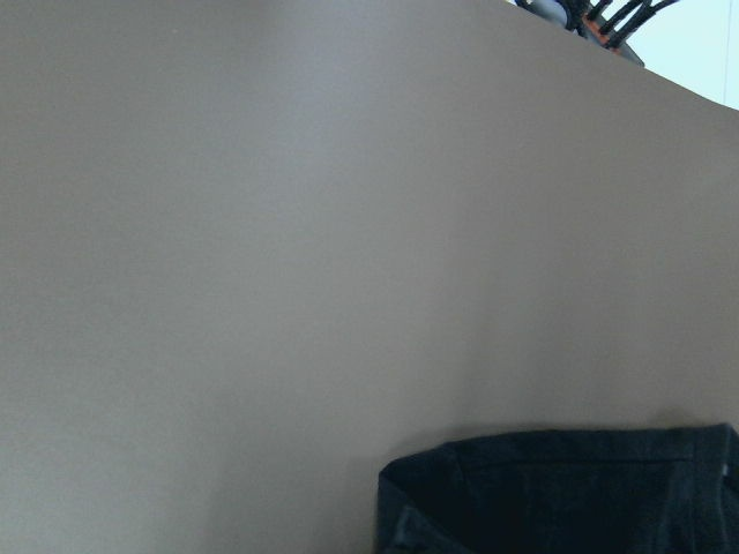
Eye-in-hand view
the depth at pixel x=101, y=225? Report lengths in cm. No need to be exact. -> Approximately 25 cm.
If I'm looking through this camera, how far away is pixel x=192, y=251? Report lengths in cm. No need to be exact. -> The camera is 25 cm from pixel x=192, y=251.
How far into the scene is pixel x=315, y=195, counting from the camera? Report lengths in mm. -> Roughly 278 mm.
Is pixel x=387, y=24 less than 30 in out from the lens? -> Yep
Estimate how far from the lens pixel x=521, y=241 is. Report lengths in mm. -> I'd estimate 297 mm.
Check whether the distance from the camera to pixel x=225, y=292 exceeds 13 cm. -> Yep
